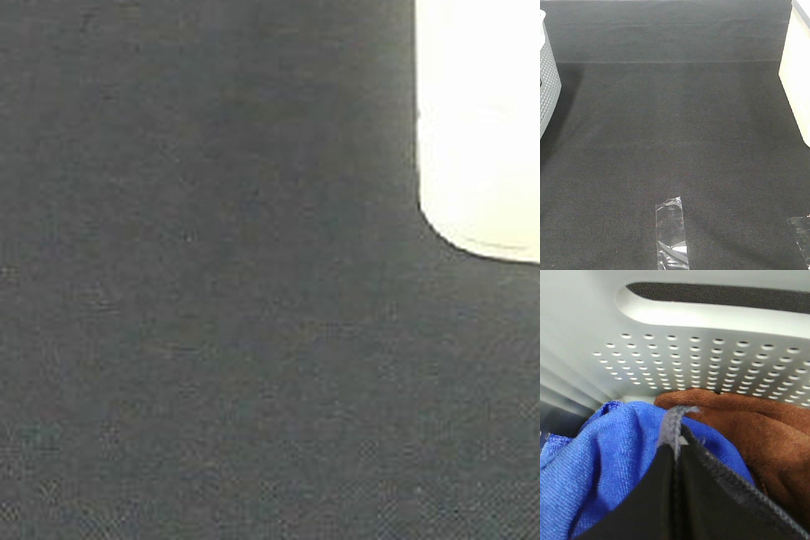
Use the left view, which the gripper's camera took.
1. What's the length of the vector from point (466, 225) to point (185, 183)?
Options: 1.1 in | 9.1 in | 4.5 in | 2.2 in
4.5 in
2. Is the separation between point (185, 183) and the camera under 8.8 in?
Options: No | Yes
No
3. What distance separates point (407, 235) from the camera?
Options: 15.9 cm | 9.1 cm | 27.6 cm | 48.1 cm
48.1 cm
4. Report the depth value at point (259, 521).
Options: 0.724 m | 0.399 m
0.399 m
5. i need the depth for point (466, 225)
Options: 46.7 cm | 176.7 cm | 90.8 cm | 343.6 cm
46.7 cm
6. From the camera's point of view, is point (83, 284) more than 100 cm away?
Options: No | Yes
No
